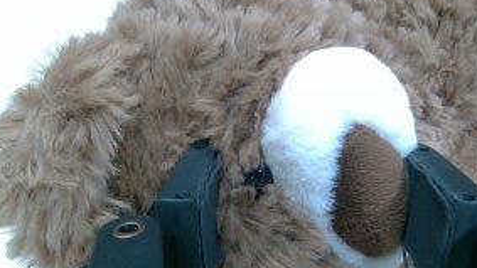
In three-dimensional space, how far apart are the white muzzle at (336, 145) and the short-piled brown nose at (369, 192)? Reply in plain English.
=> It comes to 0.015 m.
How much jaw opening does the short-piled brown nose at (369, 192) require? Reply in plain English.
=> Around 0.018 m, I'd say.
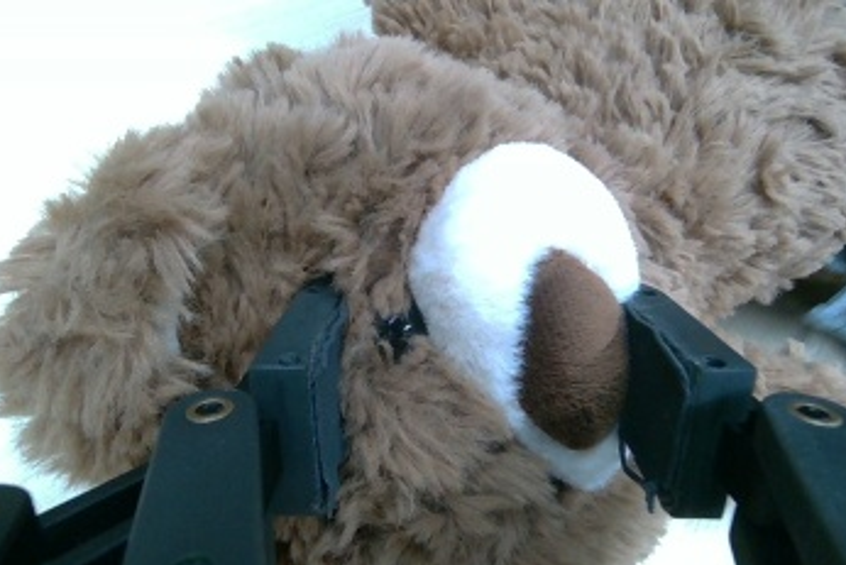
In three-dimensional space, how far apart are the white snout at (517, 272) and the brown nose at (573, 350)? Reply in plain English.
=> It comes to 0.018 m.
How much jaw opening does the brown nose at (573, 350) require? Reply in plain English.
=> Around 0.018 m, I'd say.
